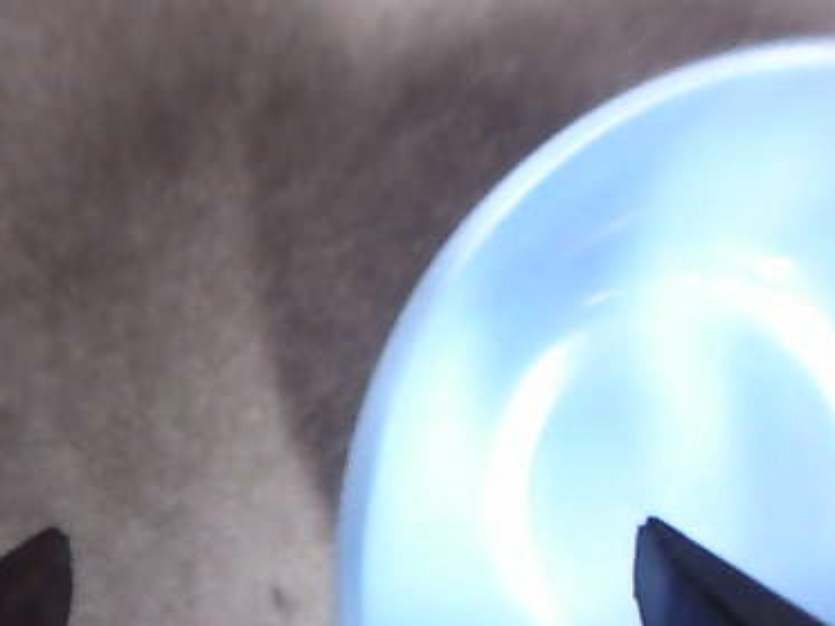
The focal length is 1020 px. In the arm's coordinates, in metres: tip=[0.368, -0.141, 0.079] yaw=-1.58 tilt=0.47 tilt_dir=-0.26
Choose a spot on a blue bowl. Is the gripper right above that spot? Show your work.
Blue bowl: pixel (752, 316)
Going straight down, the gripper lands at: (364, 553)
Offset right in the picture: about 0.073 m
Offset up in the picture: about 0.032 m
Picture right, in the arm's axes = (cos(yaw), sin(yaw)) = (cos(-1.58), sin(-1.58)) = (-0.009, -1.000)
Picture up, in the arm's axes = (-sin(yaw), cos(yaw)) = (1.000, -0.009)
Move = offset right * picture right + offset up * picture up = 0.073 * (-0.009, -1.000) + 0.032 * (1.000, -0.009) = (0.031, -0.073) m
New position = tip + move = (0.368, -0.141) + (0.031, -0.073) = (0.399, -0.214) m
Distance to move = sqrt(0.031^2 + (-0.073)^2) = 0.079 m
Lined up (within 0.02 m)? 0.079 >= 0.02, so no
